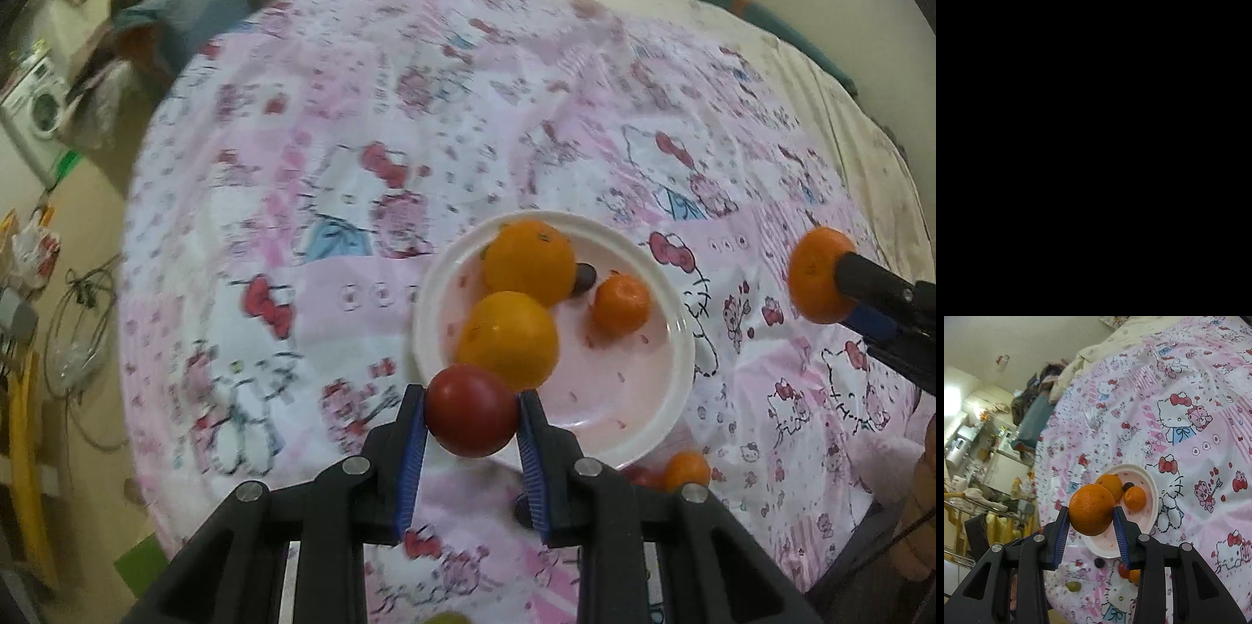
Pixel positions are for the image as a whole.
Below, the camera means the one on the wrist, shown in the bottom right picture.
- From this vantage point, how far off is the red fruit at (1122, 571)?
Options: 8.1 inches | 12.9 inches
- 8.1 inches
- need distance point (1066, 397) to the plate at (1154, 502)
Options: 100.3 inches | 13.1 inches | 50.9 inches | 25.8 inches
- 25.8 inches
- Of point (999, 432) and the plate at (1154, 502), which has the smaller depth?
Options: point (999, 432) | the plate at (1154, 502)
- the plate at (1154, 502)
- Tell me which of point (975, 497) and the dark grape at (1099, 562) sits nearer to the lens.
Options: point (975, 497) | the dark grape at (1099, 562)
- the dark grape at (1099, 562)
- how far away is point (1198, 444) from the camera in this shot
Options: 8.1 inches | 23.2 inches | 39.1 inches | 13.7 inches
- 8.1 inches
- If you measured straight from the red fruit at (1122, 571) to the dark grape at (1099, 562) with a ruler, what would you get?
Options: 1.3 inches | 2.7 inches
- 2.7 inches
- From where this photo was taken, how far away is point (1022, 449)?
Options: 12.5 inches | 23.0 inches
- 23.0 inches
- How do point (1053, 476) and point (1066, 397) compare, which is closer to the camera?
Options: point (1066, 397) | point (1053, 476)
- point (1053, 476)
